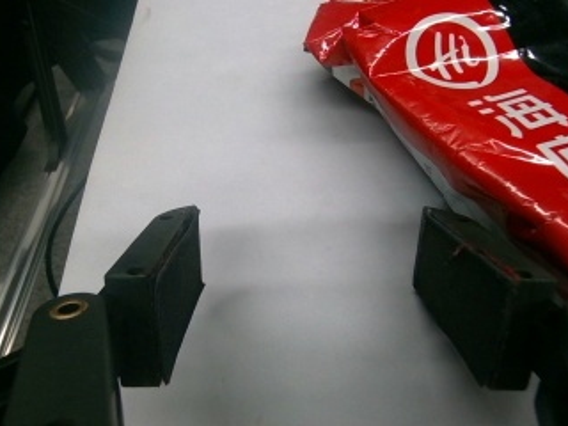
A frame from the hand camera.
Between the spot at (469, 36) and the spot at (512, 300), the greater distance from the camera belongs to the spot at (469, 36).
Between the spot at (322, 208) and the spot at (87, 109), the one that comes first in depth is the spot at (322, 208).
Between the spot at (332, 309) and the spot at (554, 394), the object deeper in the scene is the spot at (332, 309).
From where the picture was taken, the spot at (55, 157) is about 1073mm away.
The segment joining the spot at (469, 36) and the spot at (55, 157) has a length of 1194mm.
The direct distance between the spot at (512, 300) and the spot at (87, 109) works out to 1335mm.
